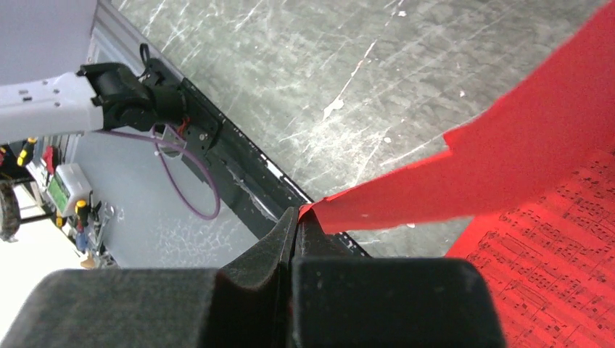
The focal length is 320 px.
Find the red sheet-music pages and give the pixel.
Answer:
(508, 159)

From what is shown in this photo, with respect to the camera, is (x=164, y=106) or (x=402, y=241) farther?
(x=164, y=106)

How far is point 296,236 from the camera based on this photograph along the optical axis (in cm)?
10.4

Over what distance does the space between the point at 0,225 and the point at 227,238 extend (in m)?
1.079

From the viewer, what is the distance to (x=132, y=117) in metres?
0.438

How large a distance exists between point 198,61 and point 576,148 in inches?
20.23

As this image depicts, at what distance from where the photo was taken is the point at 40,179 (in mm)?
859

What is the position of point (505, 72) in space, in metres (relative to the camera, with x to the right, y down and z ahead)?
(0.192, -0.100, 0.312)

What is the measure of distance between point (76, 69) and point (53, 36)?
7.9 centimetres

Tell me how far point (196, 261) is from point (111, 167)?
302mm

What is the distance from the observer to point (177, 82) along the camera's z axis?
0.537 metres

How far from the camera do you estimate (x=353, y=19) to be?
378 mm

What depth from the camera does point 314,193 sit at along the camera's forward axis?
17.57 inches

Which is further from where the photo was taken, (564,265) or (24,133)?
(24,133)

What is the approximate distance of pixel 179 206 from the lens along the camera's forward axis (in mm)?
594

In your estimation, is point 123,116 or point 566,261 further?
point 123,116

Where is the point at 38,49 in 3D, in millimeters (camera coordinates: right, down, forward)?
(-528, -236, 599)

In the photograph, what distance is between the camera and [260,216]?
0.496 meters
